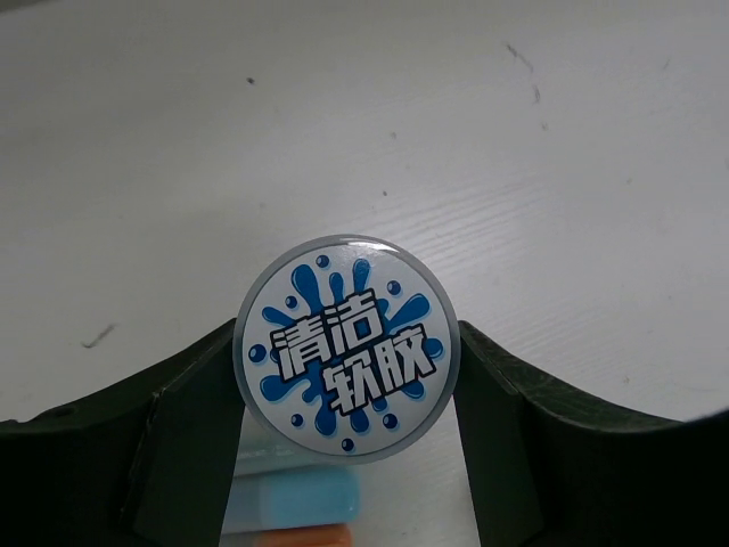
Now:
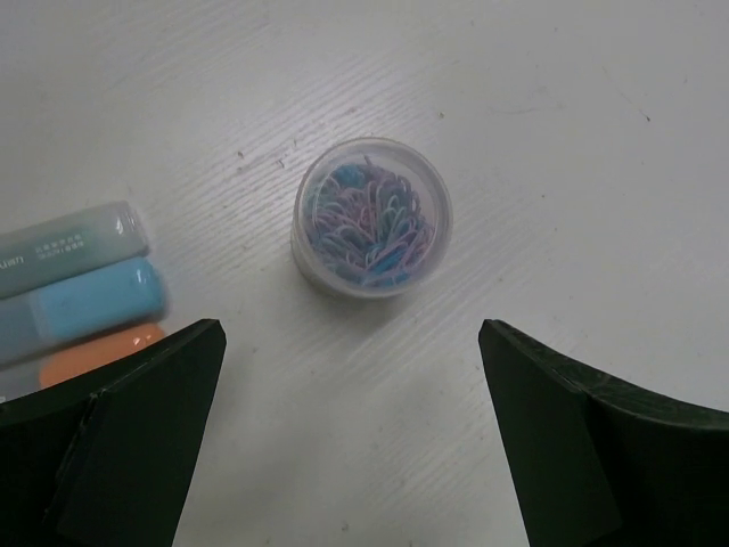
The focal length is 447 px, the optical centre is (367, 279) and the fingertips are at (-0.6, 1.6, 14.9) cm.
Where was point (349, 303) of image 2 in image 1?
out of view
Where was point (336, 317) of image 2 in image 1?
out of view
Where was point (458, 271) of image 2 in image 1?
out of view
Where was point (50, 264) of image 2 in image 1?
[283, 461]
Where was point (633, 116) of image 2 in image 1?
out of view
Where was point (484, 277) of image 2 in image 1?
out of view
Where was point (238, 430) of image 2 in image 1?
out of view
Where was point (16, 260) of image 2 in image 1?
[261, 452]
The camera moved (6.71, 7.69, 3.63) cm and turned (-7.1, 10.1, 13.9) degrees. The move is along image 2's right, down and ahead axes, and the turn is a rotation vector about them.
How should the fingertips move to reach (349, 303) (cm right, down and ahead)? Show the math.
Match in image 1: out of view, so can't triangulate
Estimated depth ≈ 20.9 cm
Right of the camera = (x - centre x) × depth / focal length = (349 - 367) × 20.9 / 447 = -0.8 cm
Down from the camera = (y - centre y) × depth / focal length = (303 - 279) × 20.9 / 447 = 1.1 cm
Offset = (right, down, depth) - fingertips = (-0.8, 1.1, 20.9) - (-0.6, 1.6, 14.9) = (-0.2, -0.5, 6.0) cm
Between the fingers? no
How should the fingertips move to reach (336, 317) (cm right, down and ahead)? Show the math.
Match in image 1: out of view, so can't triangulate
Estimated depth ≈ 20.8 cm
Right of the camera = (x - centre x) × depth / focal length = (336 - 367) × 20.8 / 447 = -1.4 cm
Down from the camera = (y - centre y) × depth / focal length = (317 - 279) × 20.8 / 447 = 1.8 cm
Offset = (right, down, depth) - fingertips = (-1.4, 1.8, 20.8) - (-0.6, 1.6, 14.9) = (-0.8, 0.2, 5.9) cm
Between the fingers? no
